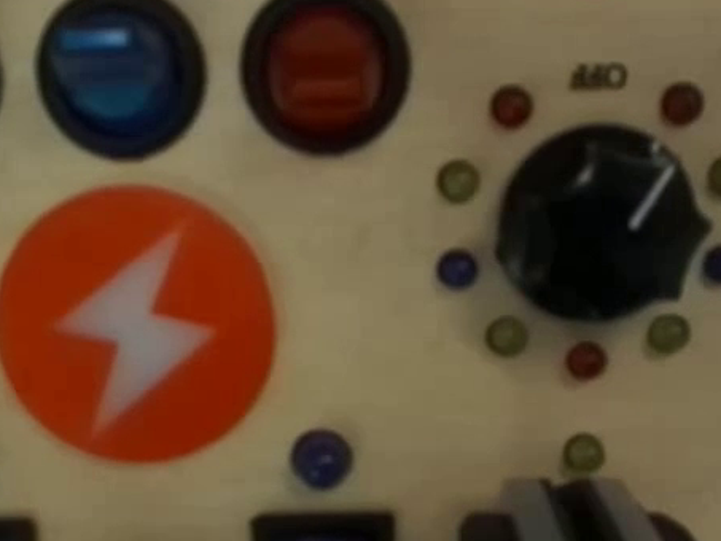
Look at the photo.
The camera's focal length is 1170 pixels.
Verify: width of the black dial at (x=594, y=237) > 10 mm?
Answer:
yep
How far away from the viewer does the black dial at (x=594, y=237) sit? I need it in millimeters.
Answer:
148 mm
